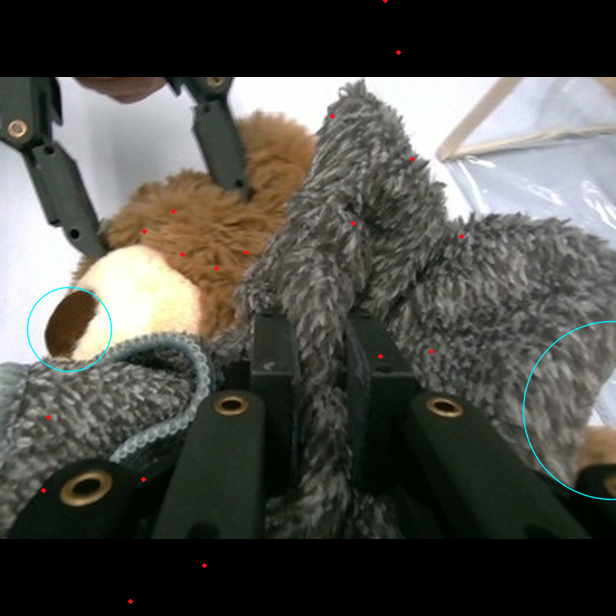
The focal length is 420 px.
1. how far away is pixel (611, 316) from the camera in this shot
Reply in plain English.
I'd say 8.9 centimeters.
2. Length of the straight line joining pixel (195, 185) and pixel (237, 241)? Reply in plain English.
Approximately 2.8 centimeters.
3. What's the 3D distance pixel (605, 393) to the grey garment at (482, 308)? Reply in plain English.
Just about 19.1 centimeters.
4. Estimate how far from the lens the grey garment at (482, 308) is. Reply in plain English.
It's 9.6 centimeters away.
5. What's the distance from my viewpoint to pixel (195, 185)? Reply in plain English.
About 14.4 centimeters from the camera.
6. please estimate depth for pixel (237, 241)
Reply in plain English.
13.6 centimeters or so.
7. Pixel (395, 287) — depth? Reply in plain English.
Roughly 9.8 centimeters.
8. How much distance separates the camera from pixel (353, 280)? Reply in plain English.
About 9.4 centimeters from the camera.
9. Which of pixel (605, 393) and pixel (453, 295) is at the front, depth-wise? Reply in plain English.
Closer: pixel (453, 295)
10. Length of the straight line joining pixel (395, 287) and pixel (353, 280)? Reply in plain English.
Best guess: 1.1 centimeters.
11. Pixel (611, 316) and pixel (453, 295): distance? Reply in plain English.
Roughly 3.0 centimeters in a straight line.
